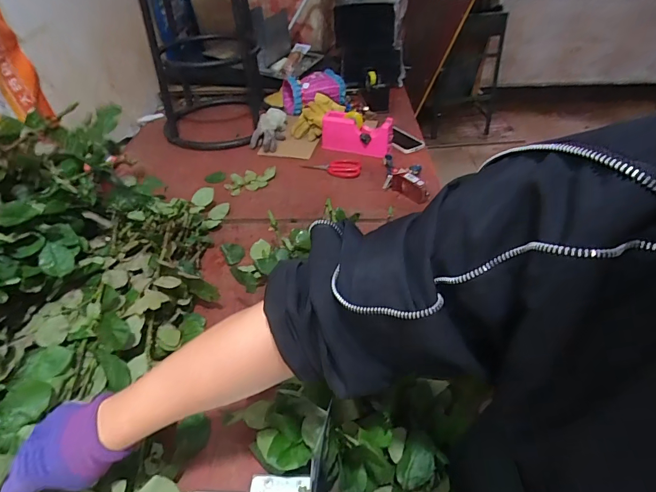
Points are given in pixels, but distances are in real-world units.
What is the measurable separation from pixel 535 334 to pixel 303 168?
0.997m

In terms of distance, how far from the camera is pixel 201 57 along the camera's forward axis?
164.9 cm

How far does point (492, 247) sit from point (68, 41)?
4.688 ft

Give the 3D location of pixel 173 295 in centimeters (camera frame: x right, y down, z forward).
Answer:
(-27.1, 8.7, 69.0)

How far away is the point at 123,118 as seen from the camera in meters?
1.383

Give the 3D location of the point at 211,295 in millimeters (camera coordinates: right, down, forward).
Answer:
(-209, 88, 707)

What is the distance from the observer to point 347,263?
29.6 centimetres

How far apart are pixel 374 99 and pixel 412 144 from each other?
0.357m

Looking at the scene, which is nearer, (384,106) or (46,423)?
(46,423)

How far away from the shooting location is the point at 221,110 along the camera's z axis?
4.836 ft

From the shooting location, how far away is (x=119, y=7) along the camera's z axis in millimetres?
1120

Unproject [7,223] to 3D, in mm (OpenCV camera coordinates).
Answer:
(-484, -34, 594)

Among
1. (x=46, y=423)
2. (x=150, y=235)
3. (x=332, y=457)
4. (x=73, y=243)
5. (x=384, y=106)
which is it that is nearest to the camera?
(x=332, y=457)

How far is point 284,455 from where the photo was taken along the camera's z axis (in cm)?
47.5

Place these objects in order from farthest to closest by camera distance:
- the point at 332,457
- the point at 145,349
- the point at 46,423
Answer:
the point at 145,349, the point at 46,423, the point at 332,457

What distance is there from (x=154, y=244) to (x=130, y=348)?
23.9cm

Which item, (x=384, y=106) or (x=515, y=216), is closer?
(x=515, y=216)

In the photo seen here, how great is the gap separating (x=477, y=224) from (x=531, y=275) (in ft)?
0.167

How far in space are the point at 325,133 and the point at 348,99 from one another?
412 mm

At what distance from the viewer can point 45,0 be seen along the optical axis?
1.073 meters

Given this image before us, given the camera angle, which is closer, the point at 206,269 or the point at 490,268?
the point at 490,268

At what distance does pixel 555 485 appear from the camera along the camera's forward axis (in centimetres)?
24.1

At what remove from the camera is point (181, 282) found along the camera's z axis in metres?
0.671
